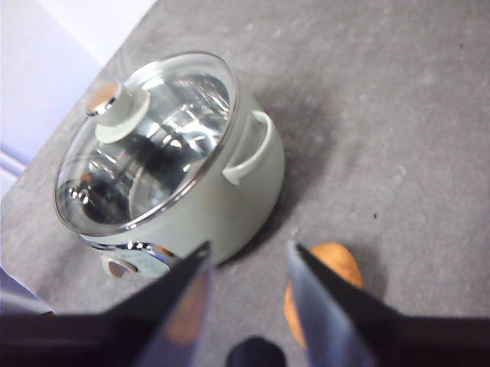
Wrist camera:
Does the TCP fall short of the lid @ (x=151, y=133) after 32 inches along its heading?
Nope.
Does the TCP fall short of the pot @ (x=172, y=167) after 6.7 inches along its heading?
Yep.
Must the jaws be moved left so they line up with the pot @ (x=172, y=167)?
Yep.
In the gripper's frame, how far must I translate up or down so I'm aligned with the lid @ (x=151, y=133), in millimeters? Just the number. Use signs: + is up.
-34
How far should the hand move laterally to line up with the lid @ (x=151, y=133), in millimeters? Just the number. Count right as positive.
-133
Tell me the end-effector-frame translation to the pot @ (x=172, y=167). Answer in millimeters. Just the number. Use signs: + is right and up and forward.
-110, -84, 346
